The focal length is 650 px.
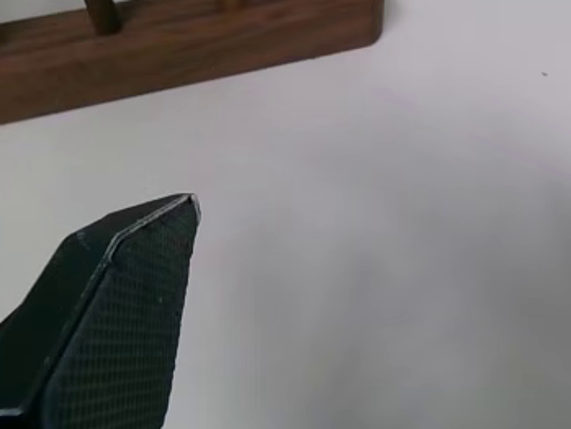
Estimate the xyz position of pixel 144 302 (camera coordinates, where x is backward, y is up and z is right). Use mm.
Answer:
(-83, -11, -17)

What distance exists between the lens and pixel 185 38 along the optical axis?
7.70 inches

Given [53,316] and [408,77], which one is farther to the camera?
[408,77]

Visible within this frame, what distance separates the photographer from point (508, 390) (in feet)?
0.48

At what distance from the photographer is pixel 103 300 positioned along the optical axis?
0.07 m

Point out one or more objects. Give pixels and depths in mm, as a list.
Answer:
- rack rail (125, 49): 195 mm

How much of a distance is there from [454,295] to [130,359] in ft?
0.33

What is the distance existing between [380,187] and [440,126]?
0.03 meters

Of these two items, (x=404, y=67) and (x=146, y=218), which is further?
(x=404, y=67)

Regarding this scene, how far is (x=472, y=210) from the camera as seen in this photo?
6.75 inches

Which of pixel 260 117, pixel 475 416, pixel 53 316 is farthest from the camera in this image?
pixel 260 117

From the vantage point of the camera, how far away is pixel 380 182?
182 millimetres

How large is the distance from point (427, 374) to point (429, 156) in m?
0.06

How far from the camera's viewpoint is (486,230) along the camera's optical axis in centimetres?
16.8

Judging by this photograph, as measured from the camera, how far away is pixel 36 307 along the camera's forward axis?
0.07 m

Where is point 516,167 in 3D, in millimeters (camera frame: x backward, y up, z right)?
(-177, 13, 65)

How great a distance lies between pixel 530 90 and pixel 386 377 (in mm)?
101

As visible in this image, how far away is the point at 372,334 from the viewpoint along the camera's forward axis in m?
0.16
